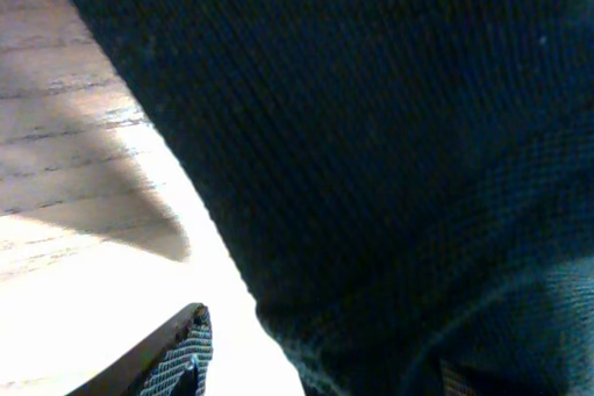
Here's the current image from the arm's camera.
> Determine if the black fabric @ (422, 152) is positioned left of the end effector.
no
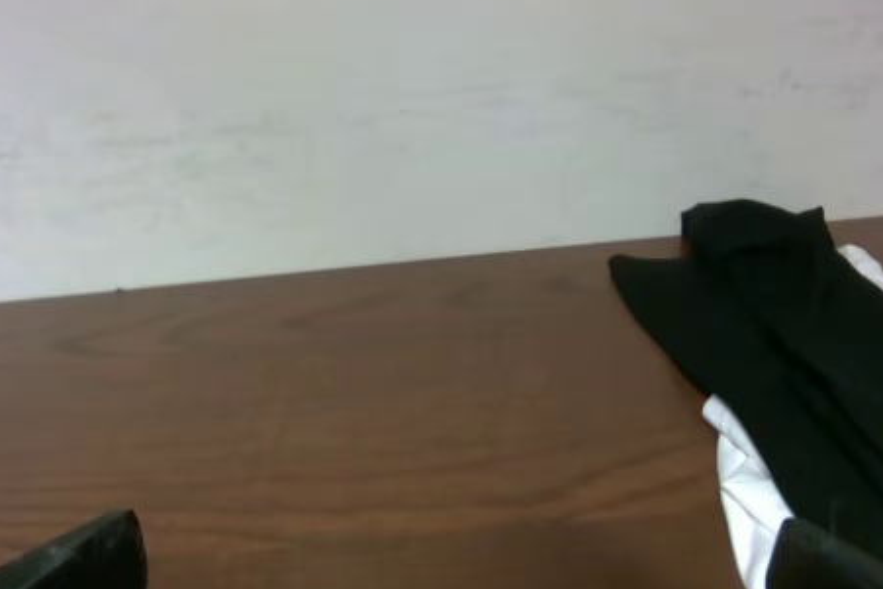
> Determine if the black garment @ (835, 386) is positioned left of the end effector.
no
